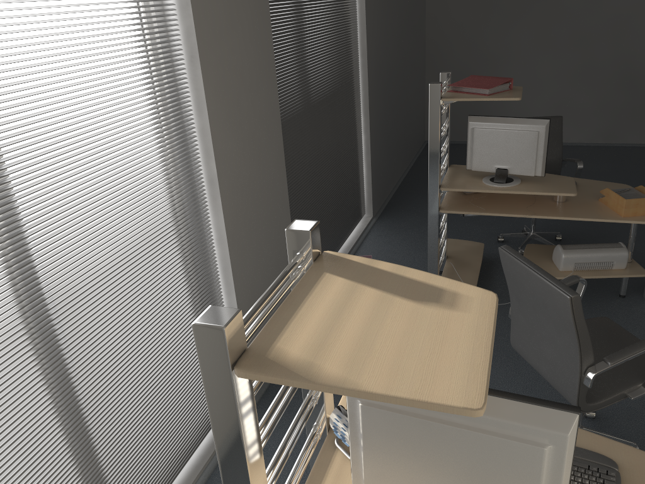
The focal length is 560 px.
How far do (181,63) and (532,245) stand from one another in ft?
9.63

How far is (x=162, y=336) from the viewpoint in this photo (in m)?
2.44

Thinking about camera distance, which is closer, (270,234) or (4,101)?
(4,101)

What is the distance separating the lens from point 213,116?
2.59 meters

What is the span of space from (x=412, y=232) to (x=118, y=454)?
11.8ft

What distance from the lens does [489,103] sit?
305 inches

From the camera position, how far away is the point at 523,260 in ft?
7.66

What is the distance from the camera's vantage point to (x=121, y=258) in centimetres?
215

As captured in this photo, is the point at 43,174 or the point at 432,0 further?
the point at 432,0

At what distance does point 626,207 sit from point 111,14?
304cm

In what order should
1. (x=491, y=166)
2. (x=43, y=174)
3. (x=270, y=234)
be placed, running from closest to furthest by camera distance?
(x=43, y=174)
(x=270, y=234)
(x=491, y=166)

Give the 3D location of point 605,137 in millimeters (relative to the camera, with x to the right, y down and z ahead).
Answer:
(3766, -1395, 7429)

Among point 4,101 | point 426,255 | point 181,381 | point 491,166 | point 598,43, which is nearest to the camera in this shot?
point 4,101

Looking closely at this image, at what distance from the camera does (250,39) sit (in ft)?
9.42

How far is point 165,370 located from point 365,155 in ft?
11.1

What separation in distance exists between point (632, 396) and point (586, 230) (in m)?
3.03

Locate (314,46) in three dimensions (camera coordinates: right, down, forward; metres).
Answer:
(-0.06, -1.37, 3.93)

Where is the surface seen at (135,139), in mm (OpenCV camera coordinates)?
(-738, -403, 2200)

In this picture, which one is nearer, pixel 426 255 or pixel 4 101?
pixel 4 101

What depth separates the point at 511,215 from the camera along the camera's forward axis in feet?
11.9

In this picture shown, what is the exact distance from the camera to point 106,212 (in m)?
2.05

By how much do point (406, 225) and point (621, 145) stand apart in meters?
3.85

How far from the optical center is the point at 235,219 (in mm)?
2865
